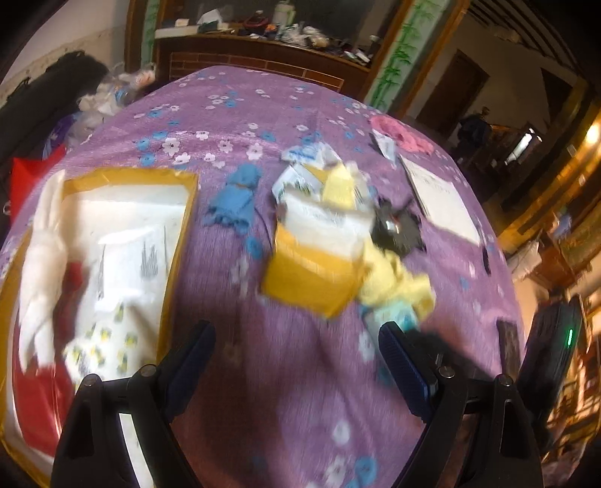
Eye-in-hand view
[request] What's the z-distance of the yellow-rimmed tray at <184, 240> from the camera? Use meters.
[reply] 0.161 m
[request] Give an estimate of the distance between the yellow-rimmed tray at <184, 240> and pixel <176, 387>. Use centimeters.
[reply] 12.0 cm
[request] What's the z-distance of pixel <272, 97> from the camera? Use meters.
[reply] 0.432 m
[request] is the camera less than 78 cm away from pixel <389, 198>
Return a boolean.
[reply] true
